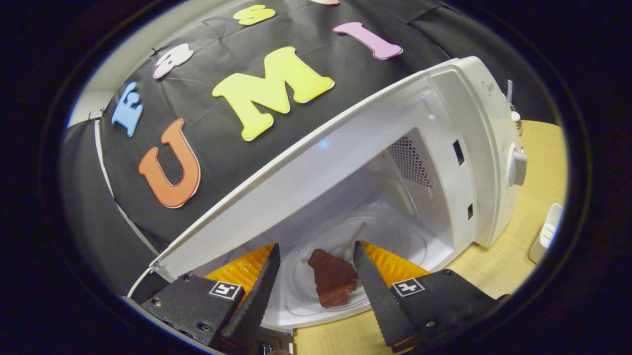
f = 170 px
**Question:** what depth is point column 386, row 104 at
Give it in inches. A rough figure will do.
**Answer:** Approx. 3 inches

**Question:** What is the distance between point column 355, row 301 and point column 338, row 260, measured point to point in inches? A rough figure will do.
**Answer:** Approx. 4 inches

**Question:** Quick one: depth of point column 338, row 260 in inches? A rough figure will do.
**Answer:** Approx. 10 inches

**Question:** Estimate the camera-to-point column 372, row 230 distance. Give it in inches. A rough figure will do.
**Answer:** Approx. 11 inches

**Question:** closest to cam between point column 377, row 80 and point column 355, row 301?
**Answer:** Point column 355, row 301

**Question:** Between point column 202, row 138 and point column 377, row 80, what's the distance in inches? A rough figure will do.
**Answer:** Approx. 25 inches

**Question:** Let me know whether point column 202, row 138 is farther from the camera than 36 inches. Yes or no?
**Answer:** No

